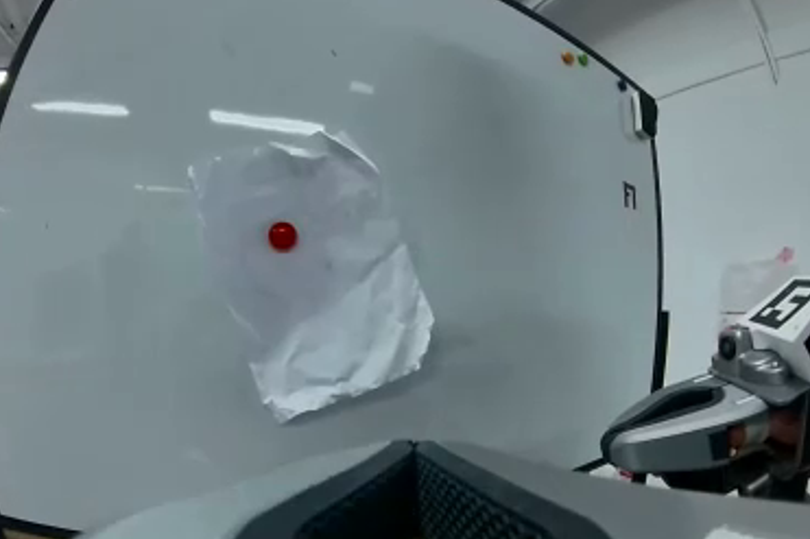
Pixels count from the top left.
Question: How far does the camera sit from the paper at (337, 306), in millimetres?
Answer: Close to 361mm.

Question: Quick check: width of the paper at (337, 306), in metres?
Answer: I'd say 0.215m.

